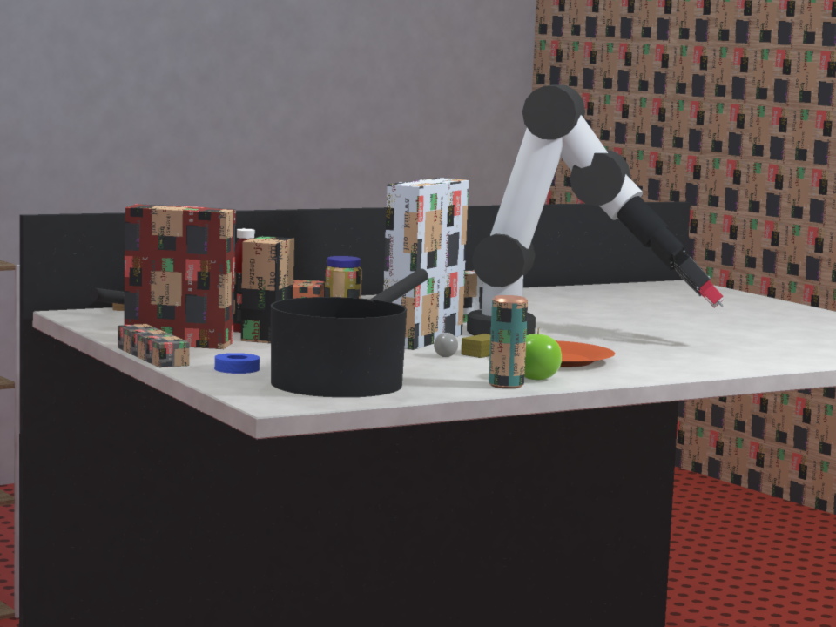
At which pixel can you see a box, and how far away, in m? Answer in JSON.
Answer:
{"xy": [153, 346], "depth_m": 2.730}

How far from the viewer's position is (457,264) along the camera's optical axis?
10.045ft

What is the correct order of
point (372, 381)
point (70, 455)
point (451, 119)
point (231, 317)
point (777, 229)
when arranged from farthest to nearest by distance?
point (451, 119)
point (777, 229)
point (70, 455)
point (231, 317)
point (372, 381)

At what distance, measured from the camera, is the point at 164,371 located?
2.689 meters

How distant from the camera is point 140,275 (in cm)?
288.8

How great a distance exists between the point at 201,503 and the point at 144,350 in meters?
0.752

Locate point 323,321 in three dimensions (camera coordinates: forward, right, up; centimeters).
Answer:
(252.7, -13.3, -1.2)

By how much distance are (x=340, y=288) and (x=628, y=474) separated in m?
1.028

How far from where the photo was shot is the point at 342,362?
2537 millimetres

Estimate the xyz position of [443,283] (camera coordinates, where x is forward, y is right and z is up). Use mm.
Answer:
(3021, 43, 51)

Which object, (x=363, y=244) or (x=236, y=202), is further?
(x=236, y=202)

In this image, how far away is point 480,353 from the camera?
113.95 inches

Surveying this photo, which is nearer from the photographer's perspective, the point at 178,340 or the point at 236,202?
the point at 178,340

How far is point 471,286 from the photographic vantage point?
10.631 ft

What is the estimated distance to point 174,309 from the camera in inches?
113.73

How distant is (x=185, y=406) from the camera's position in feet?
11.159

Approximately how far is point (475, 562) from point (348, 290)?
83.2 centimetres

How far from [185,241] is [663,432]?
150.8cm
